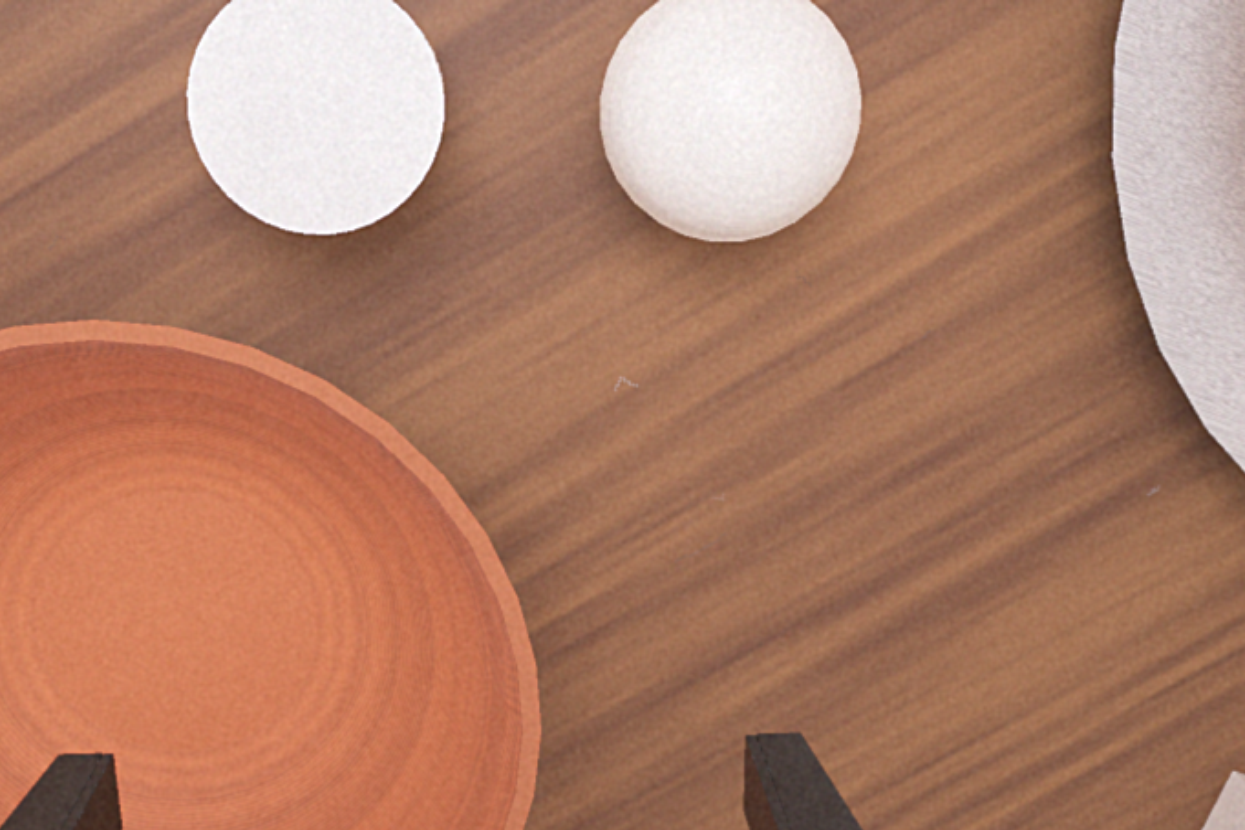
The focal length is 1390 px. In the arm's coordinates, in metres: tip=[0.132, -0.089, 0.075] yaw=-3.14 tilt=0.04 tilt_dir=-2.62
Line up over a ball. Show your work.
Ball: at (730, 114)
Where the gripper would land: (439, 527)
Offset right in the picture ≈ 0.047 m
Offset up in the picture ≈ 0.068 m
Picture right, in the arm's axes = (cos(yaw), sin(yaw)) = (cos(-3.14), sin(-3.14)) = (-1.000, -0.002)
Picture up, in the arm's axes = (-sin(yaw), cos(yaw)) = (0.002, -1.000)
Move = offset right × picture right + offset up × picture up = 0.047 × (-1.000, -0.002) + 0.068 × (0.002, -1.000) = (-0.047, -0.068) m
New position = tip + move = (0.132, -0.089) + (-0.047, -0.068) = (0.085, -0.157) m
Length of the move = √((-0.047)² + (-0.068)²) = 0.083 m
Lined up already (within 0.02 m)? 0.083 ≥ 0.02, so no
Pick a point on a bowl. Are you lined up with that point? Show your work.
Bowl: at (123, 620)
Where the gripper would land: (439, 527)
Offset right in the picture ≈ -0.062 m
Offset up in the picture ≈ -0.026 m
Picture right, in the arm's axes = (cos(yaw), sin(yaw)) = (cos(-3.14), sin(-3.14)) = (-1.000, -0.002)
Picture up, in the arm's axes = (-sin(yaw), cos(yaw)) = (0.002, -1.000)
Move = offset right × picture right + offset up × picture up = -0.062 × (-1.000, -0.002) + (-0.026) × (0.002, -1.000) = (0.062, 0.026) m
New position = tip + move = (0.132, -0.089) + (0.062, 0.026) = (0.194, -0.063) m
Length of the move = √(0.062² + 0.026²) = 0.067 m
Lined up (within 0.02 m)? 0.067 ≥ 0.02, so no
